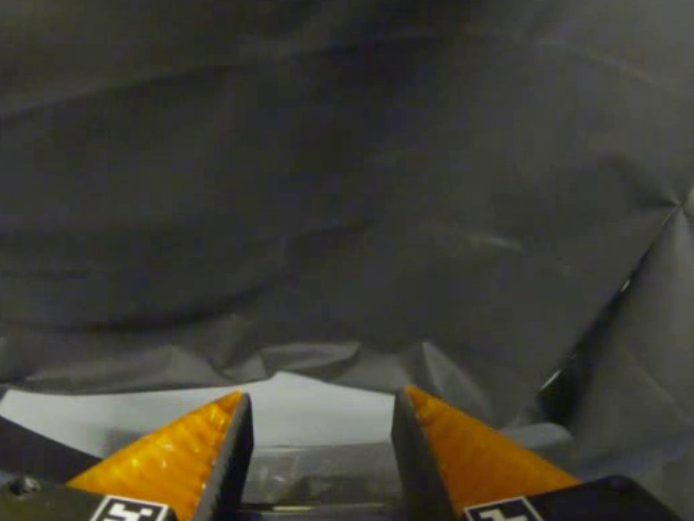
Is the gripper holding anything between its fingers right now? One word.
No
camera to the spot at pixel 332,287 distance pls
Roughly is fine.
61 cm.
The spot at pixel 496,343 and the spot at pixel 60,33: which of them is farther from the lens?
The spot at pixel 496,343.
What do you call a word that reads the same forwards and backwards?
It's called a palindrome.
How far away does the spot at pixel 216,285 sit from the point where this was shot? Roughly is fine.
58 cm.
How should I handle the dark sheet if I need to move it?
Pinch a loose fold gently and pull slowly so it doesn't snag or tear.
Need depth of the black cloth wall at 268,145 from the camera. Roughly is fine.
42 cm.
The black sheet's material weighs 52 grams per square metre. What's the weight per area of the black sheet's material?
It's 52 grams per square metre.
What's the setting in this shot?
The gripper is facing a wrinkled dark sheet that fills most of the view, with a pale grey strip along the bottom.
